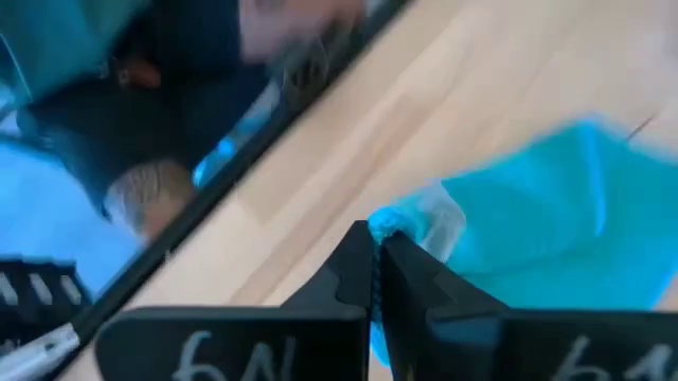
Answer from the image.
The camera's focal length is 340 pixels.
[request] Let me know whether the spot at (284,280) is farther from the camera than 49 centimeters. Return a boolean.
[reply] false
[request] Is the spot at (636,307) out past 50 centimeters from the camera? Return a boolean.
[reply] false
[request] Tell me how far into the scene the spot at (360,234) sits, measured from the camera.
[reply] approx. 9.8 centimeters
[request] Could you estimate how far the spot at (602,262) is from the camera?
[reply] approx. 24.8 centimeters
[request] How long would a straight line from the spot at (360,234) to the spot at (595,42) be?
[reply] approx. 34.3 centimeters
